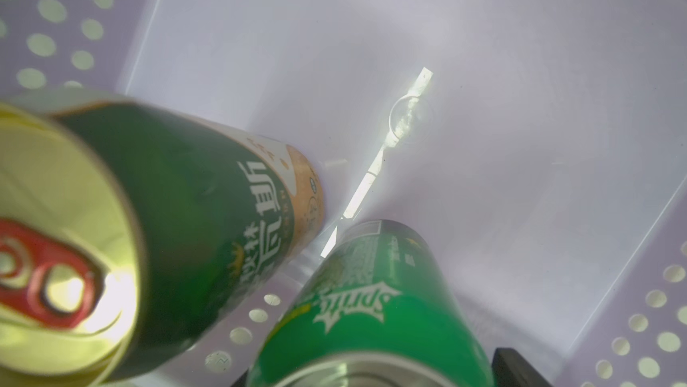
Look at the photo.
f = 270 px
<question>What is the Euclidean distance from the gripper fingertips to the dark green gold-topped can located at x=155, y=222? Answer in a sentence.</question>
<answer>Distance from the claw tips to the dark green gold-topped can located at x=155, y=222 is estimated at 3.0 inches.</answer>
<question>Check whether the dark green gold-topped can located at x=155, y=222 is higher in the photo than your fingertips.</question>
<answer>Yes.</answer>
